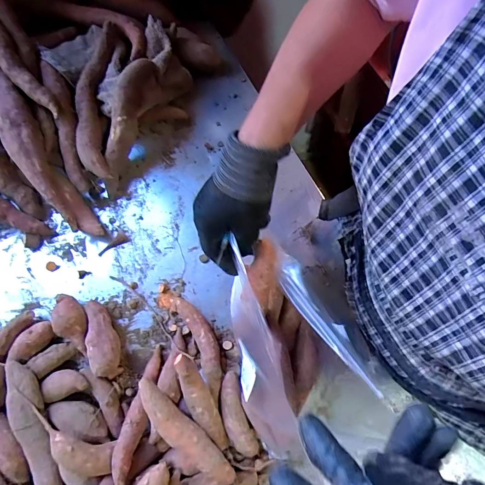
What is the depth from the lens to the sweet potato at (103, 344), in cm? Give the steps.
Edge pixels: (100, 303), (105, 378)
Actual size across the view: about 9.4 cm
Size in pixels = sqrt((105 - 100)^2 + (378 - 303)^2) = 75 px
Focal length: about 360 px
Depth = focal length * actual size / size in pixels = 360 * 9.4 / 75 = 45.1 cm
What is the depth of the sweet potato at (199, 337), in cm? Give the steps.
Edge pixels: (160, 285), (220, 389)
Actual size across the view: about 15.2 cm
Size in pixels = sqrt((220 - 160)^2 + (389 - 285)^2) = 120 px
Depth = focal length * actual size / size in pixels = 360 * 15.2 / 120 = 45.6 cm
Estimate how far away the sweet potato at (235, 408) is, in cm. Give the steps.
Edge pixels: (225, 374), (252, 457)
Actual size across the view: about 10.2 cm
Size in pixels = sqrt((252 - 225)^2 + (457 - 374)^2) = 87 px
Depth = focal length * actual size / size in pixels = 360 * 10.2 / 87 = 42.2 cm
